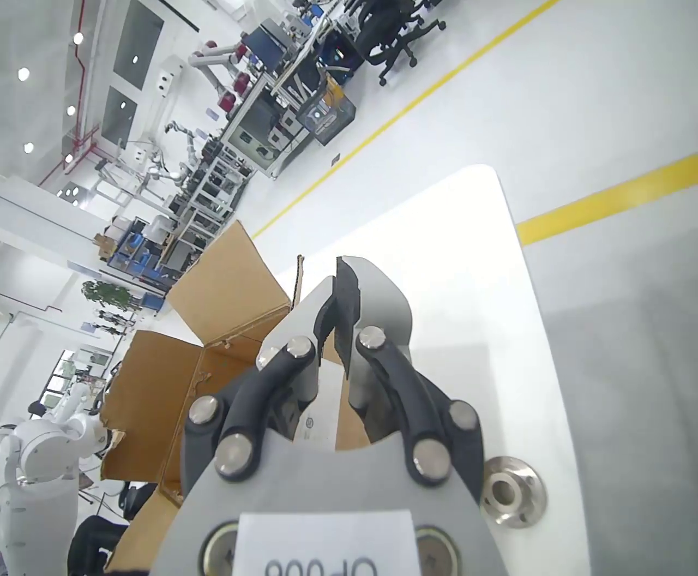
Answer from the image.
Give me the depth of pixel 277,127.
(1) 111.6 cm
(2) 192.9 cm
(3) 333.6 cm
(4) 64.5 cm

(3)

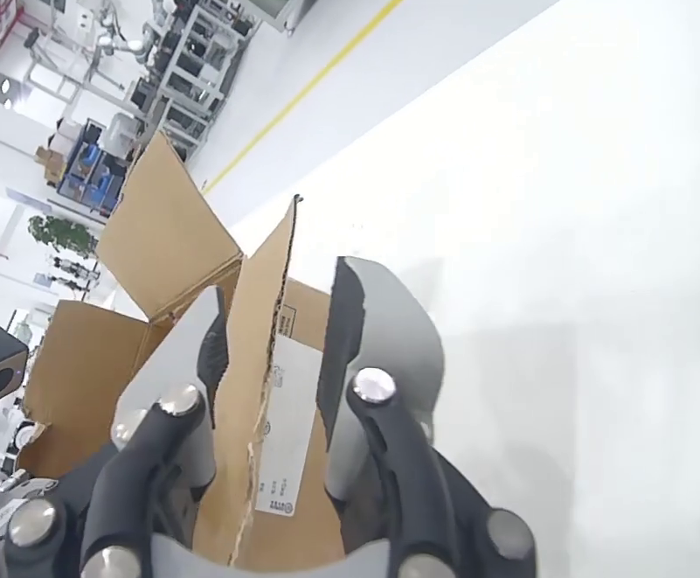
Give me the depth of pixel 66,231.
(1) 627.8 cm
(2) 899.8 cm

(1)

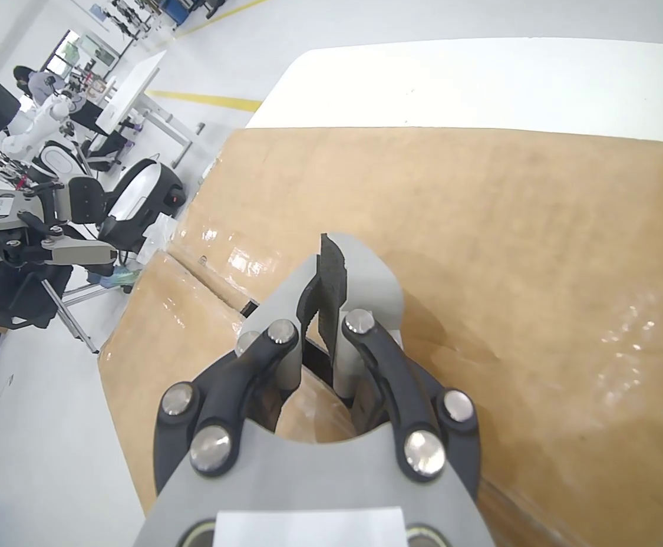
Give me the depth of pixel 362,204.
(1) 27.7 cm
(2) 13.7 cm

(2)

